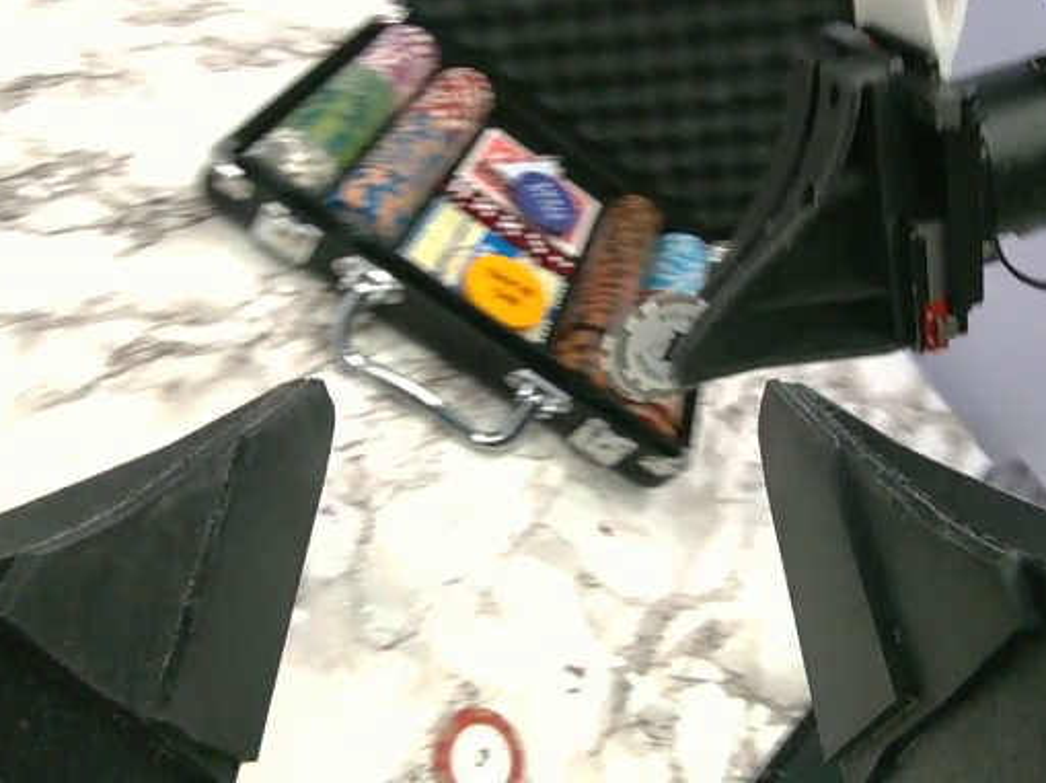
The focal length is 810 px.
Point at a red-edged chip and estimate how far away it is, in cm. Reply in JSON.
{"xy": [479, 751], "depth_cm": 32.7}
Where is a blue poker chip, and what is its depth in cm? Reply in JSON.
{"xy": [543, 202], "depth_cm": 51.2}
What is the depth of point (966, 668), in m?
0.07
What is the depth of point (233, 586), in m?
0.11
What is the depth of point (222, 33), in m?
0.49
